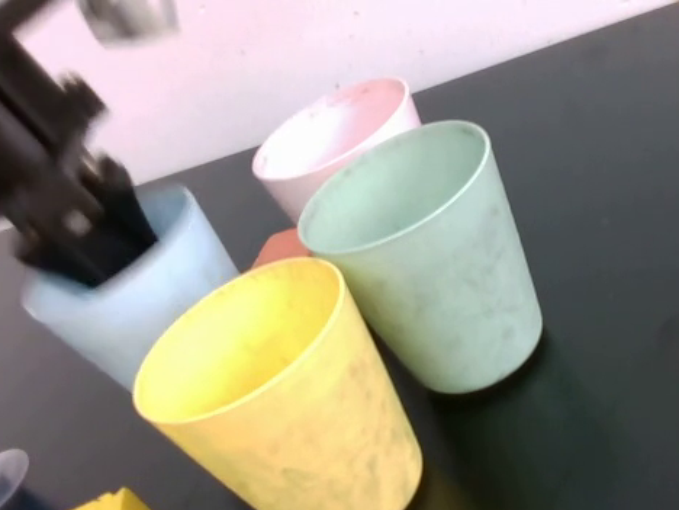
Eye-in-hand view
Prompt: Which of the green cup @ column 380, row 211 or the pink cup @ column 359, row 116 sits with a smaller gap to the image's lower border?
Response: the green cup

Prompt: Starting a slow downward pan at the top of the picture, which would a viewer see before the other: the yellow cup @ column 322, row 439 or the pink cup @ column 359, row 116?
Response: the pink cup

